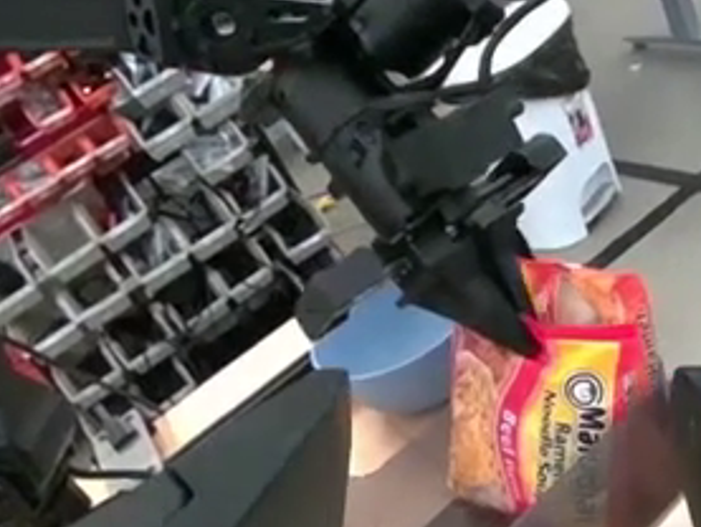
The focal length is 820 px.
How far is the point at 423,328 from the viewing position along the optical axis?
0.674 m

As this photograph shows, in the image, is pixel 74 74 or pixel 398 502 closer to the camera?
pixel 398 502

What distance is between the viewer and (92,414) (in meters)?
2.284

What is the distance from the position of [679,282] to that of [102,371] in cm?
153.5

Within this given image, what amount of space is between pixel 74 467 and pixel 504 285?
1.353 ft

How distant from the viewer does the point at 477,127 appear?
38.6cm

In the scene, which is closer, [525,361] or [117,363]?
[525,361]

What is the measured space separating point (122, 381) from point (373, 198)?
2002mm

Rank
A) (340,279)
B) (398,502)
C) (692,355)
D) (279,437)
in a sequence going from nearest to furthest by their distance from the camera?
(279,437)
(340,279)
(398,502)
(692,355)

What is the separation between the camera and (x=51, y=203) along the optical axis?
217.9cm

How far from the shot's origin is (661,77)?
2.909 meters

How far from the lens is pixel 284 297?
242.6cm

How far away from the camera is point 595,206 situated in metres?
2.327

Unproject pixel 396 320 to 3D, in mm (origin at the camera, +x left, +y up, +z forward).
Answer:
(-39, -47, 680)

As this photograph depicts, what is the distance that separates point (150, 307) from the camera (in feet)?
7.509

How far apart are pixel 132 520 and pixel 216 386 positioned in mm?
769

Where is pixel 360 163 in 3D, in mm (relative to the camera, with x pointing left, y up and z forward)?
(-6, 52, 432)

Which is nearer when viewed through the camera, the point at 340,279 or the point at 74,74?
the point at 340,279

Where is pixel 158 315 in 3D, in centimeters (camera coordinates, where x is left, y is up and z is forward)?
(51.7, -14.2, 229.2)

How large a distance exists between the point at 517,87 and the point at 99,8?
1754mm

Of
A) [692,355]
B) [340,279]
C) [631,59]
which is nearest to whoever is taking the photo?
[340,279]

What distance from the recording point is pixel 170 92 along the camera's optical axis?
2.188 m

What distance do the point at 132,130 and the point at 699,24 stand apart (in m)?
2.191
